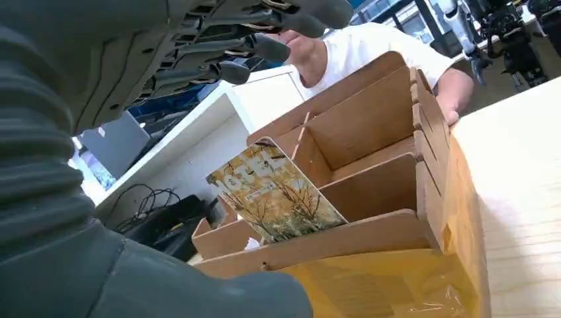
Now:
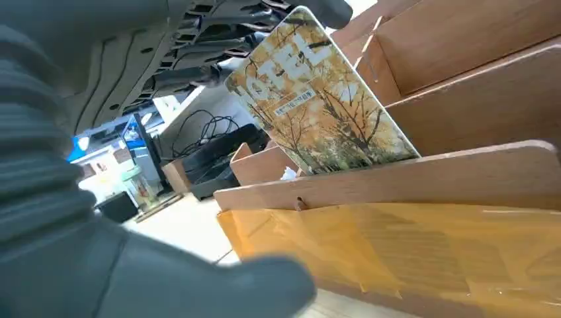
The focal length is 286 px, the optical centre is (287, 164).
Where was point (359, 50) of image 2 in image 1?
[296, 138]
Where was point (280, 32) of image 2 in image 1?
[252, 149]
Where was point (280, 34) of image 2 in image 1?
[251, 150]
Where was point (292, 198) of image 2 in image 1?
[259, 263]
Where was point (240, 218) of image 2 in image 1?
hidden
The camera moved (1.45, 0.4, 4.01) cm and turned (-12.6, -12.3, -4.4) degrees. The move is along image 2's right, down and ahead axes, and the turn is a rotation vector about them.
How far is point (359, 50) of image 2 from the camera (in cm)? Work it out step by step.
In image 1: (296, 138)
Lens distortion: small
Corrected for the turn = (296, 138) rotated by (12.6, 12.3, 4.4) degrees = (366, 73)
Parallax in y = 73 - 50 = 23 px
Pixels from centre = 73 - 164 = -91 px
Depth = (focal length * move down - pixels from centre * move ahead) / parallax = (286 * 0.4 - (-91) * 4.01) / 23 = (114.4 - (-364.91)) / 23 = 479.31 / 23 = 20.8 cm
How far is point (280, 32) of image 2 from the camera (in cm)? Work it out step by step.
In image 1: (252, 149)
Lens distortion: small
Corrected for the turn = (252, 149) rotated by (12.6, 12.3, 4.4) degrees = (317, 84)
Parallax in y = 84 - 32 = 52 px
Pixels from centre = 84 - 164 = -80 px
Depth = (focal length * move down - pixels from centre * move ahead) / parallax = (286 * 0.4 - (-80) * 4.01) / 52 = (114.4 - (-320.8)) / 52 = 435.2 / 52 = 8.4 cm
